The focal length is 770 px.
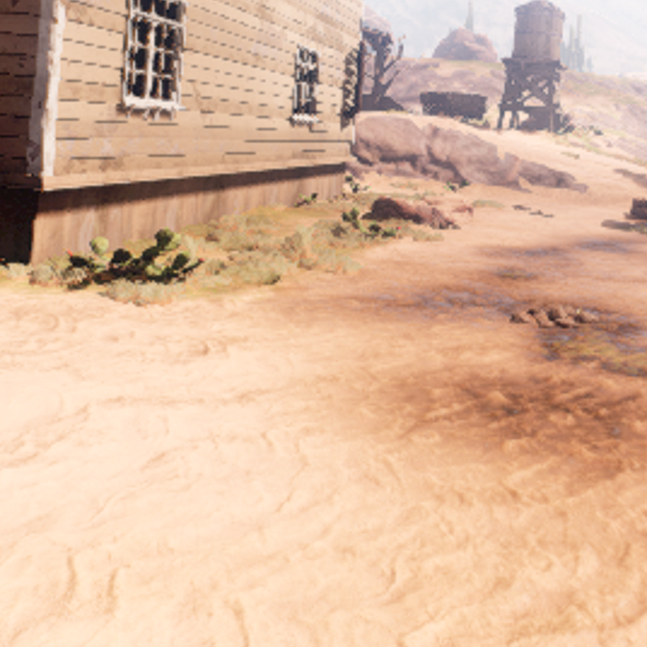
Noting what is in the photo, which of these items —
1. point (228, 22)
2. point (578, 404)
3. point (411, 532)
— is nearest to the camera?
point (411, 532)

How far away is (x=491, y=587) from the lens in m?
3.37

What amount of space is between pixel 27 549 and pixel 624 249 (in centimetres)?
1143

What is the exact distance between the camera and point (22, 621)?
10.9ft

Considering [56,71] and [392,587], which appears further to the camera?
[56,71]

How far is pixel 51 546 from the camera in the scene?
3.79m

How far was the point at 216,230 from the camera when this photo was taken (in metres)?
12.2

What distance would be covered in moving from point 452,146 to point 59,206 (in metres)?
17.9

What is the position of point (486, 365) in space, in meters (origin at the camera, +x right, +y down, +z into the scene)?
(1.32, 0.32, 6.29)

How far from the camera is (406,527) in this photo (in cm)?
386

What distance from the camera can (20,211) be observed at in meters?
9.08

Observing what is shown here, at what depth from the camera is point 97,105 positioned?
9428 millimetres

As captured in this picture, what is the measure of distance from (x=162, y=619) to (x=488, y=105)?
158 ft

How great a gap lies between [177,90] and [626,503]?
8.87 metres

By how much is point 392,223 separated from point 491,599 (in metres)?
11.4

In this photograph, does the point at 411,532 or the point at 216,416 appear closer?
the point at 411,532

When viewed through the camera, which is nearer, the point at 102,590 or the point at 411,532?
the point at 102,590

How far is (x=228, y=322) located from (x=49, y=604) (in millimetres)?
4123

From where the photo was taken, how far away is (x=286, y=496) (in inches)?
164

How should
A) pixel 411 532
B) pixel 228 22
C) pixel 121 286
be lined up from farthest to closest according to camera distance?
1. pixel 228 22
2. pixel 121 286
3. pixel 411 532

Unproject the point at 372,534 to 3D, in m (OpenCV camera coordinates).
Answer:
(0.26, 0.90, 3.81)

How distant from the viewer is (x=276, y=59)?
14130 millimetres

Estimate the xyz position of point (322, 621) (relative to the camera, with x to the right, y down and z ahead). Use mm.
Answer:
(43, 1040, 3217)
